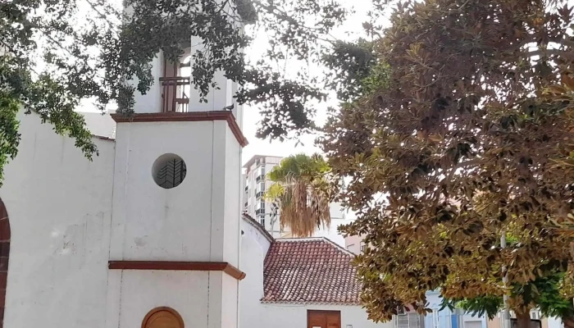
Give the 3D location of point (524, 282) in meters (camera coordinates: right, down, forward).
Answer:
(2.26, 1.13, 6.26)

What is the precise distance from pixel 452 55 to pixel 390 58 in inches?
29.8

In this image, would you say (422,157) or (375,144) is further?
(375,144)

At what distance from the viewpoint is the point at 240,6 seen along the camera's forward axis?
7789 millimetres

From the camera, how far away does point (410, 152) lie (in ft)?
16.9

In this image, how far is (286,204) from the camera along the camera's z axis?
2019cm

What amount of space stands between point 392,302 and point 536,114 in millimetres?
2846

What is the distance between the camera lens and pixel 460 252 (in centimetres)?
610

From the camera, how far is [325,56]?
7.80m

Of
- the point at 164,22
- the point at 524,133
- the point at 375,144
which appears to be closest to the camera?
the point at 524,133

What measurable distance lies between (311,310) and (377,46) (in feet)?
38.3

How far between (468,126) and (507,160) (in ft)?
1.37

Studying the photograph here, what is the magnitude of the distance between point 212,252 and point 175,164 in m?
1.76

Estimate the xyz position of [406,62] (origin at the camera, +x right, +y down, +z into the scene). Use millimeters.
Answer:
(1056, -896, 5828)

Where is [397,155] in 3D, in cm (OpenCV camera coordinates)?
(86, -7, 516)

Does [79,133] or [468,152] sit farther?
[79,133]

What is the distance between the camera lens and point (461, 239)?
5.41 m

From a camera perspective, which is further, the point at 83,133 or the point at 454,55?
the point at 83,133

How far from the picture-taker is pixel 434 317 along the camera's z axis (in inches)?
808

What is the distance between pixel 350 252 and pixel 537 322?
329 inches

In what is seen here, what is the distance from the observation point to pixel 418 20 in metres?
5.43

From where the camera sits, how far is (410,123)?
557 cm

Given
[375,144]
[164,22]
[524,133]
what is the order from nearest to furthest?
[524,133]
[375,144]
[164,22]
